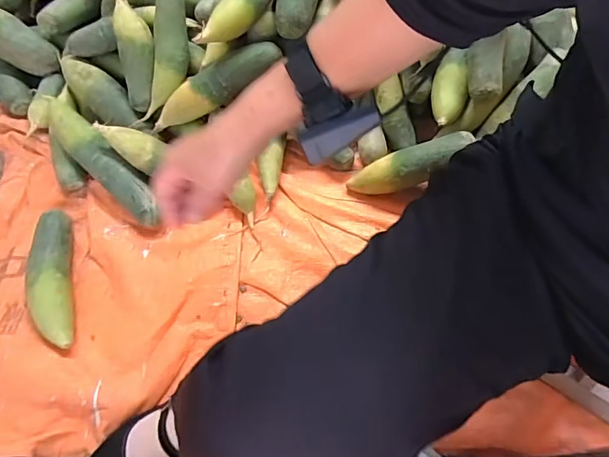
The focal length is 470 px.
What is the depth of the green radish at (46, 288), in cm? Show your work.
Edges: (53, 209), (54, 347)
True size ≈ 20.6 cm
Size in pixels = sqrt((54 - 53)^2 + (347 - 209)^2) = 138 px
Depth = focal length * true size / size in pixels = 470 * 20.6 / 138 = 70.2 cm
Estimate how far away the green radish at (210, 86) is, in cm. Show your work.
Edges: (155, 127), (281, 51)
True size ≈ 23.5 cm
Size in pixels = sqrt((281 - 155)^2 + (127 - 51)^2) = 147 px
Depth = focal length * true size / size in pixels = 470 * 23.5 / 147 = 75.1 cm
